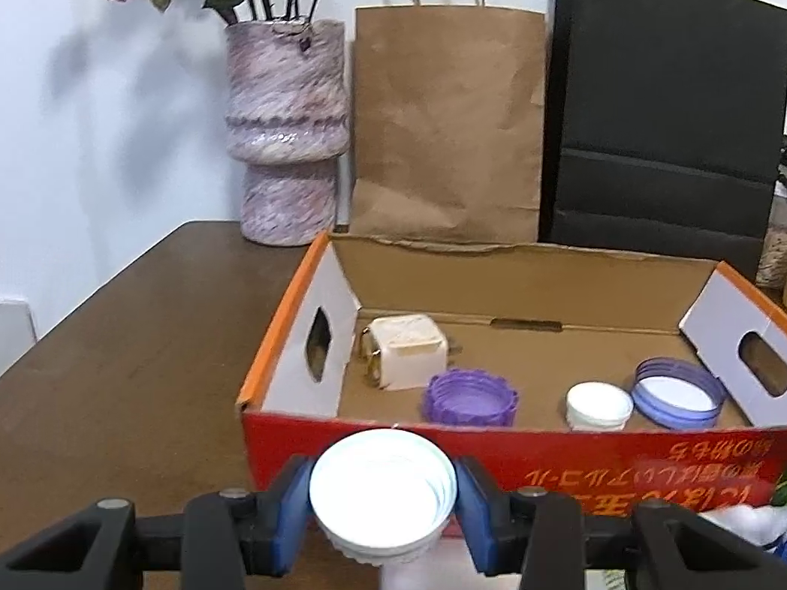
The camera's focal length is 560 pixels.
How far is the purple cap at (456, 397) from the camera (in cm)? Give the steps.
Real span ≈ 5.5 cm
Opposite edges: (423, 397), (517, 397)
Span in pixels = 517 − 423 = 94 px
Distance = focal length × real span ÷ span in pixels = 560 × 5.5 ÷ 94 = 32.8 cm
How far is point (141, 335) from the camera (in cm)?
41.8
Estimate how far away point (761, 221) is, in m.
0.51
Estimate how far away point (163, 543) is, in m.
0.09
